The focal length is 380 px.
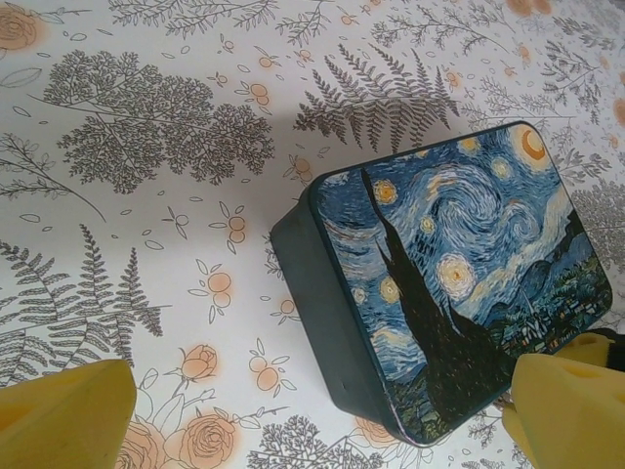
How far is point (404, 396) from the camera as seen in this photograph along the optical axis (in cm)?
16.3

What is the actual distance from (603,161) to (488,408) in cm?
29.8

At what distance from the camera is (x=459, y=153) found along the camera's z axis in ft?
0.69

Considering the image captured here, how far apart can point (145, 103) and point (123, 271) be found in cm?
10.2

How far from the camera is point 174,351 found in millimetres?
201

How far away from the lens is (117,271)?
0.20 m

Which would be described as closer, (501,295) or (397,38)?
(501,295)

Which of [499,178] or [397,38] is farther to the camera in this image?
[397,38]

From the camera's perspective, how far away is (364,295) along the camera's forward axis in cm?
16.7

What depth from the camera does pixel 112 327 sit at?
7.60 inches

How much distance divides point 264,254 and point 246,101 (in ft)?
0.34

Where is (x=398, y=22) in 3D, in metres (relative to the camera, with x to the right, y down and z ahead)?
(0.072, -0.185, 0.329)

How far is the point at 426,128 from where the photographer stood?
0.31 m

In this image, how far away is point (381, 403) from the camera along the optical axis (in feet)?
0.54

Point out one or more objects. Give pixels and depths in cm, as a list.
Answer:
- box (459, 283): 18.8 cm

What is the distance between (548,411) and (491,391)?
0.365 ft

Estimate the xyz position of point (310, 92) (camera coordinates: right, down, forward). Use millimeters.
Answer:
(-4, -103, 275)

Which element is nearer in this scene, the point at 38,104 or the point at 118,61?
the point at 38,104
